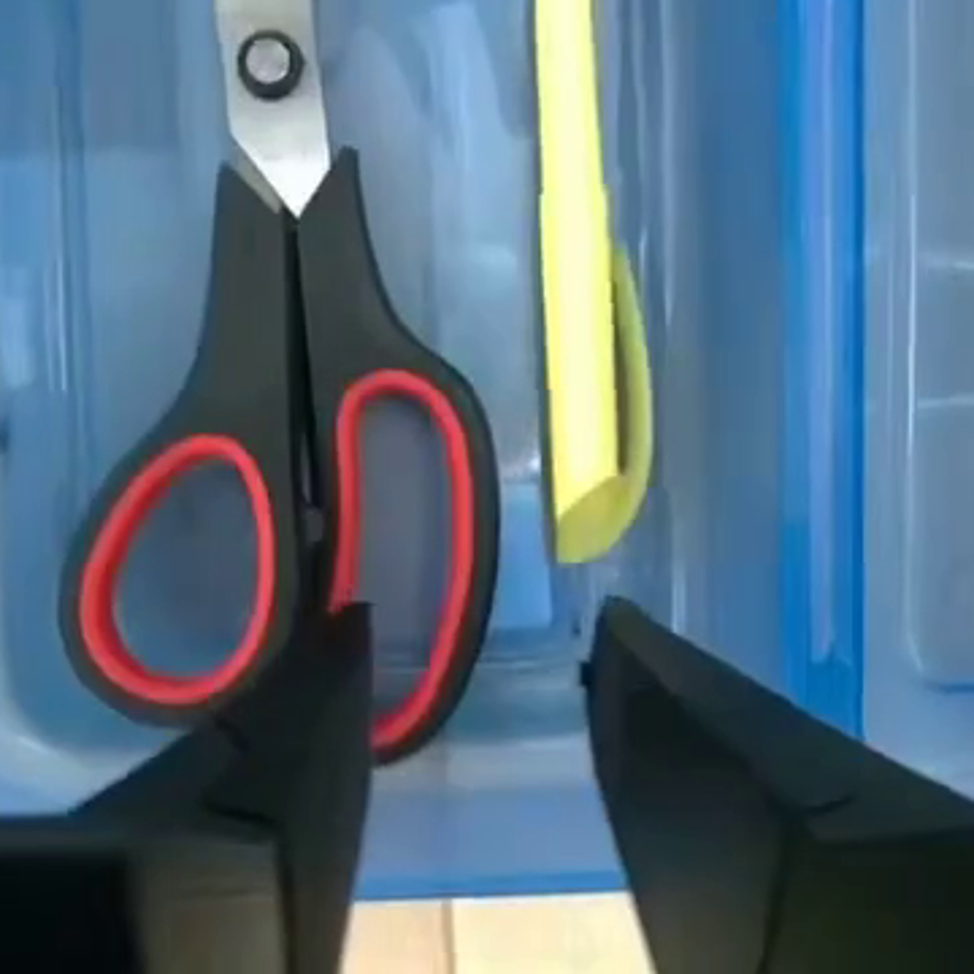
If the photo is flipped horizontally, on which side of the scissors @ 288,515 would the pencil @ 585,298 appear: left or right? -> left
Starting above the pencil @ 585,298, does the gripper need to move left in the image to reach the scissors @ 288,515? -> yes
